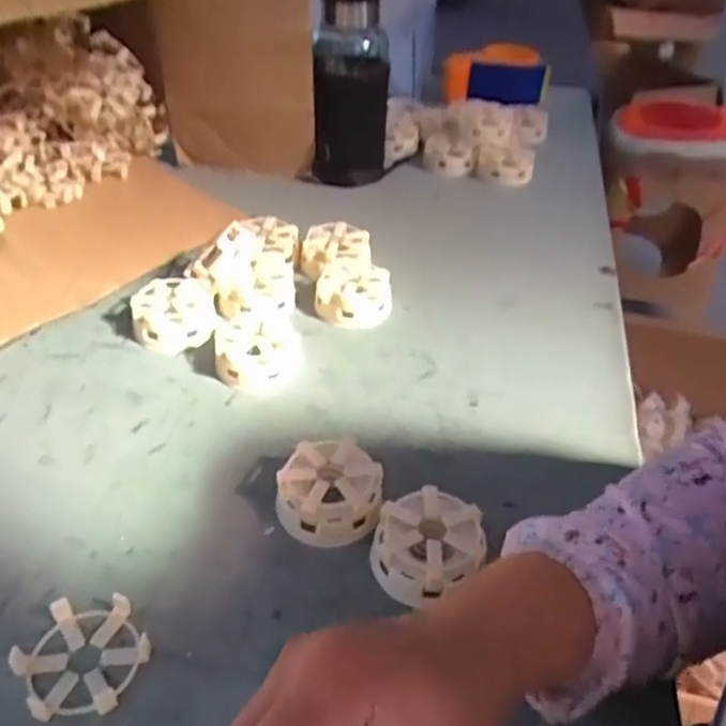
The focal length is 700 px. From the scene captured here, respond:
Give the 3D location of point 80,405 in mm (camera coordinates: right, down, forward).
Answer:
(-209, 31, 518)

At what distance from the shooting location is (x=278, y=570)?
0.415 m

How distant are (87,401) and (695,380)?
3.492 ft

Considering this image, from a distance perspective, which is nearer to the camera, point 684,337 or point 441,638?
point 441,638

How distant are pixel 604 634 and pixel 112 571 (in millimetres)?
268

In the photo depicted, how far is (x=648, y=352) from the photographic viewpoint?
1204mm

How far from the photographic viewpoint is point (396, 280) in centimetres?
89.3

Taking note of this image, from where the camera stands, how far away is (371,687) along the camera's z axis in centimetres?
22.9

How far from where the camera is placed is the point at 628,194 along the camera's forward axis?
5.304ft

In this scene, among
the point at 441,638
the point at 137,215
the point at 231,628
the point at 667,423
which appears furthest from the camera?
the point at 667,423

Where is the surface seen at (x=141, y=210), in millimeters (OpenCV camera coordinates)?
(-229, -158, 724)

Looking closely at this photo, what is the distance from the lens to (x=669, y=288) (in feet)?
5.754

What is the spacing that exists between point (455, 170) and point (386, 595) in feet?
2.005

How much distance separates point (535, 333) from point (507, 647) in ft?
1.324

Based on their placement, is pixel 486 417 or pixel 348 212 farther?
pixel 348 212

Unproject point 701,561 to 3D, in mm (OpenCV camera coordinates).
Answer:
(163, 95, 335)

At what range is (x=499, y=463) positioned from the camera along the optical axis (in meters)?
0.486

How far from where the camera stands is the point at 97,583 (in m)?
0.397

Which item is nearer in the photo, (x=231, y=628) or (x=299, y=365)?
(x=231, y=628)

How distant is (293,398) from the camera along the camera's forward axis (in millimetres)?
524

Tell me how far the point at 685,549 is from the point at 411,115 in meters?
0.748

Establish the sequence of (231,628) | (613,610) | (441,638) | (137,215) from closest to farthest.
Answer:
1. (441,638)
2. (613,610)
3. (231,628)
4. (137,215)

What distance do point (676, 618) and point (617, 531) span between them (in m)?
0.046
